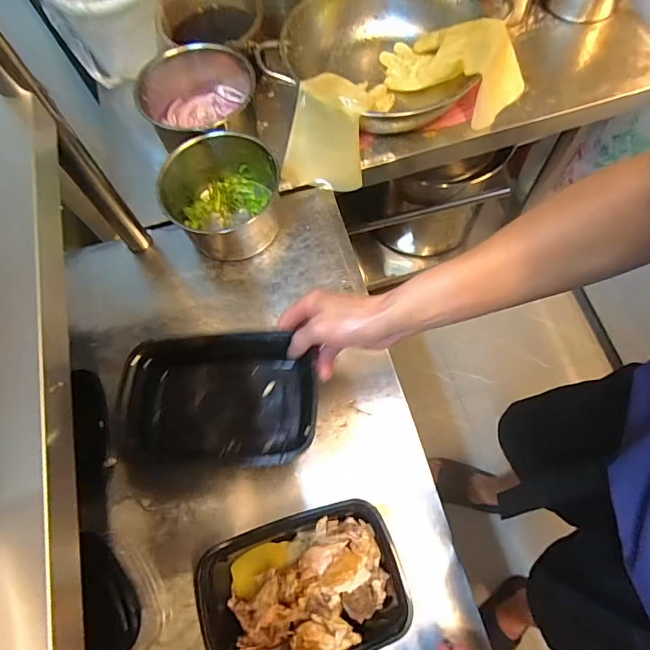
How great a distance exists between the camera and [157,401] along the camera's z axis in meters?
0.499

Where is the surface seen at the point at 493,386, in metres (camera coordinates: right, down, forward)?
(0.522, 0.191, 1.408)

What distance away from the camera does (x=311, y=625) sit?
1.521ft

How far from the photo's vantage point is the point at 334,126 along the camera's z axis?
688 millimetres

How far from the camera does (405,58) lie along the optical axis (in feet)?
2.696

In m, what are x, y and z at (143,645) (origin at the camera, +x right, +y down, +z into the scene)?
(-0.205, 0.362, 0.514)

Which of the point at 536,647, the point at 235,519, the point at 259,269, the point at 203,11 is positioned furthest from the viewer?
the point at 536,647

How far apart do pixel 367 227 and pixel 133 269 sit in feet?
2.155

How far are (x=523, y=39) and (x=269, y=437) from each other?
2.787 feet

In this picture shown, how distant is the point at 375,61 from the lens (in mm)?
862

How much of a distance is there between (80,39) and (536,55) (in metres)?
0.787

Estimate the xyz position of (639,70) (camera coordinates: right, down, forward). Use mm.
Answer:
(548, -444, 794)

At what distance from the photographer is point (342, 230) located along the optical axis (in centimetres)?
71.5

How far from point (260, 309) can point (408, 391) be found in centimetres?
88.4

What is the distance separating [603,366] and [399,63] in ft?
3.474

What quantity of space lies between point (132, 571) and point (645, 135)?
1139 mm

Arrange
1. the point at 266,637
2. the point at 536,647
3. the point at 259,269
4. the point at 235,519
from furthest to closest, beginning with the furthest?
the point at 536,647, the point at 259,269, the point at 235,519, the point at 266,637

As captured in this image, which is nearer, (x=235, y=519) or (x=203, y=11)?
(x=235, y=519)

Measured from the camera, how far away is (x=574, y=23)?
0.851 meters

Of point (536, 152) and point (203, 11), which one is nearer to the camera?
point (203, 11)

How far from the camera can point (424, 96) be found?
791 mm

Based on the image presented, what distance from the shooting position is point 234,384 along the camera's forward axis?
517mm

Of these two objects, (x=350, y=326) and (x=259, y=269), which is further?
(x=259, y=269)
